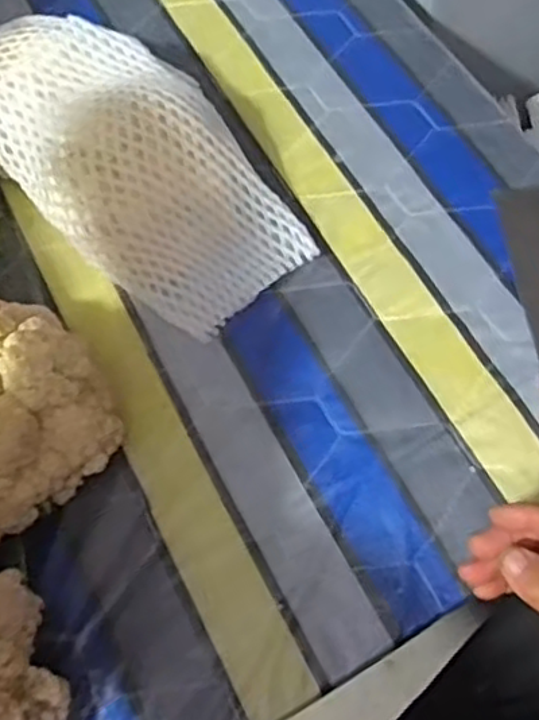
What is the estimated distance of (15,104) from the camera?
2.182 feet

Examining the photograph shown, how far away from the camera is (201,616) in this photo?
1.869 feet

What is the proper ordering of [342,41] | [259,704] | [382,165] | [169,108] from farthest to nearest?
[342,41] → [382,165] → [169,108] → [259,704]

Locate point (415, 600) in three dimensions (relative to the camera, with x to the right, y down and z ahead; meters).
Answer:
(0.102, 0.165, 0.559)

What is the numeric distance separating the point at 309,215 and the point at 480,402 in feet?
0.743

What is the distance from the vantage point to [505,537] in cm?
48.0

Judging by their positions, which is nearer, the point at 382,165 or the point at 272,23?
the point at 382,165

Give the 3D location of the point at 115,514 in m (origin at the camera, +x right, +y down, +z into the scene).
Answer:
(-0.111, 0.111, 0.609)

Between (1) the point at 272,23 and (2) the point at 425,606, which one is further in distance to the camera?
(1) the point at 272,23

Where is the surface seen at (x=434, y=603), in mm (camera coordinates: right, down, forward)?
(115, 166, 557)

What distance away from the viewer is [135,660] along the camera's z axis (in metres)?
0.562

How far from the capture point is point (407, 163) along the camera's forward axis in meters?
0.726

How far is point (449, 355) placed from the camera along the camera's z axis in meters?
0.639

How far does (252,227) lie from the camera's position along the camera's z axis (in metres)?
0.661

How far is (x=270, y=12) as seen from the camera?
828 millimetres

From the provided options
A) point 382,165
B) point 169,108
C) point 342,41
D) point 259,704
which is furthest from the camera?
point 342,41

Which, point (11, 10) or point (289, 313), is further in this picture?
point (11, 10)

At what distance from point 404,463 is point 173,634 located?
0.655 ft

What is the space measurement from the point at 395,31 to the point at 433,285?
304mm

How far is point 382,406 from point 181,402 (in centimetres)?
15.7

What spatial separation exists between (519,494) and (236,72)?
49.2 cm

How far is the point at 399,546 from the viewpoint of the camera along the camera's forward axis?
1.880ft

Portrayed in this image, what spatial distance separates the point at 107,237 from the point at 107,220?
0.046 feet
